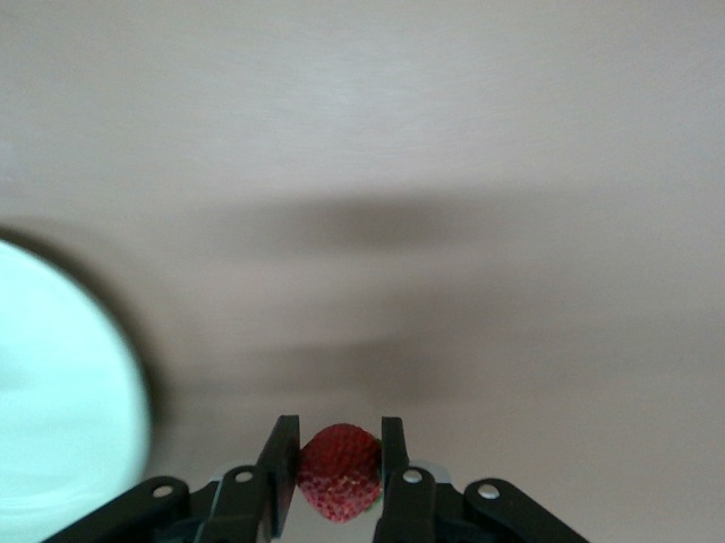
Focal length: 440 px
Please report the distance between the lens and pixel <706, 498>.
0.271 m
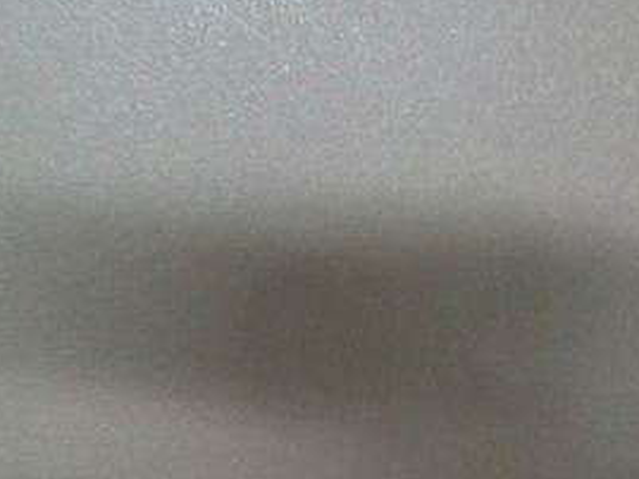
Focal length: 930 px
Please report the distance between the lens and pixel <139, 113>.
0.158 m
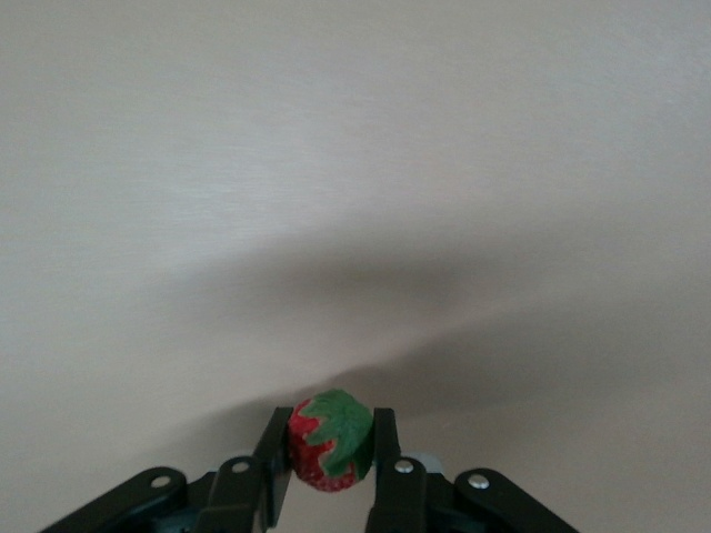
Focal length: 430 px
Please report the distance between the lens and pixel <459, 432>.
0.182 m
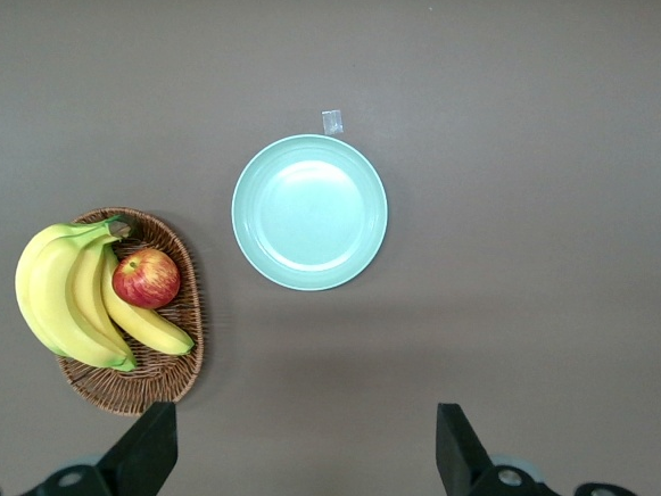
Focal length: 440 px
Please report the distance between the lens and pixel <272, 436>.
0.615 m
